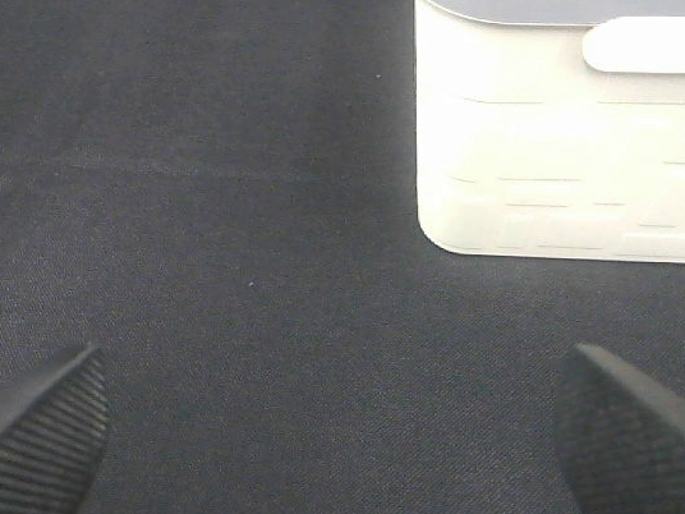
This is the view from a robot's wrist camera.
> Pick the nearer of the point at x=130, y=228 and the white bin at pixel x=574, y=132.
the white bin at pixel x=574, y=132
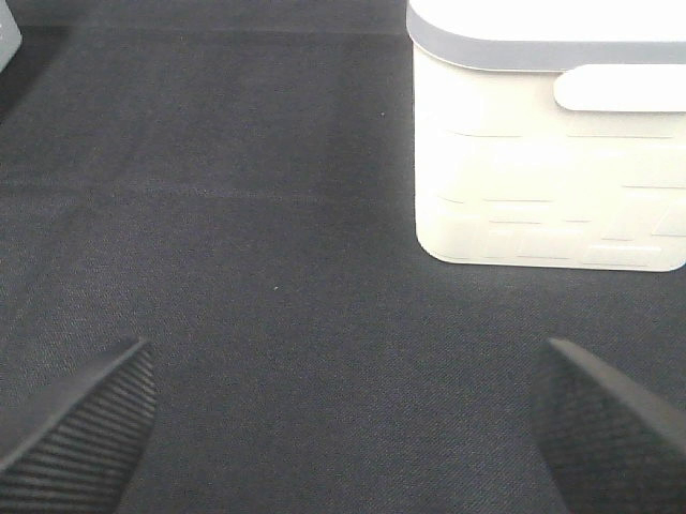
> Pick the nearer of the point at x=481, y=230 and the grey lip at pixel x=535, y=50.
the grey lip at pixel x=535, y=50
